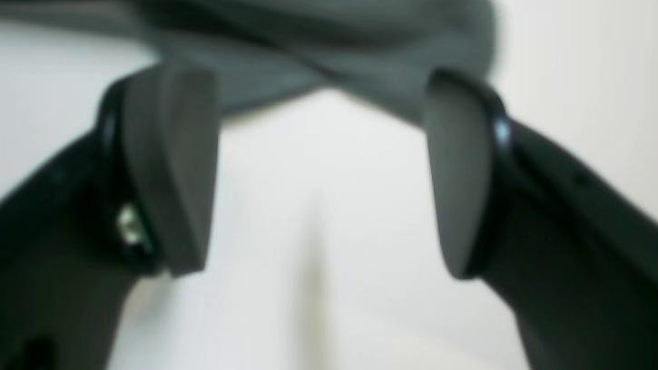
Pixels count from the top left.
Next, the distance between the surface at <269, 41> and the surface at <291, 102>.
Options: 1.9 in | 3.7 in | 1.0 in
-> 1.0 in
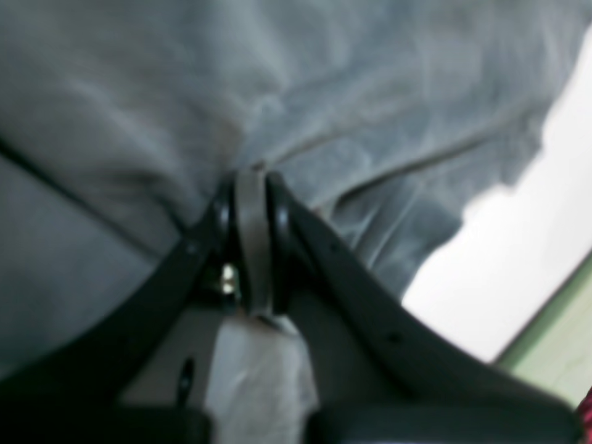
Next, the distance between the surface at <555, 313> and the surface at <314, 257>.
Options: 12.4 in | 26.2 in
-> 12.4 in
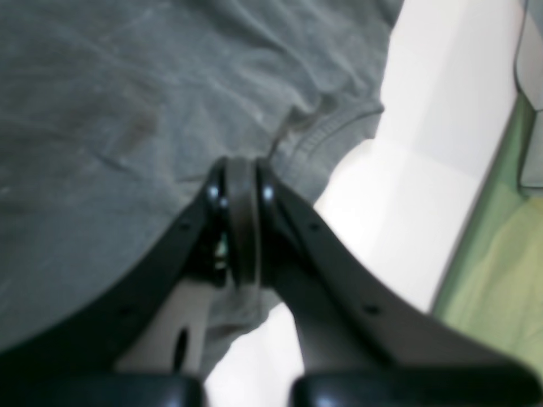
Next, the distance between the surface at <39, 64> and the surface at <190, 159>.
Options: 0.4 in | 0.7 in | 1.5 in | 3.0 in
-> 3.0 in
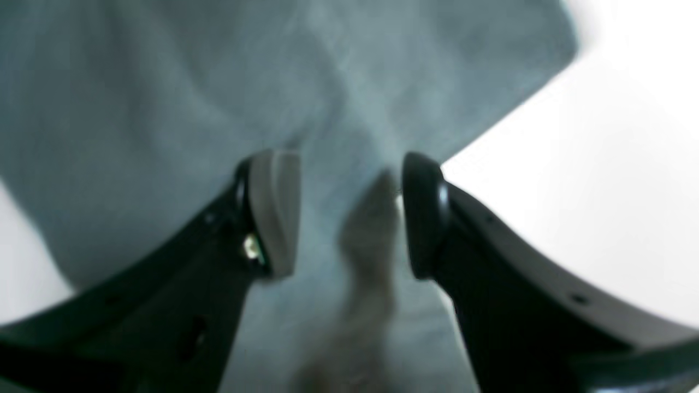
Next, the distance between the surface at <578, 227> and the surface at <630, 223>.
Options: 1.5 in | 0.8 in
-> 1.5 in
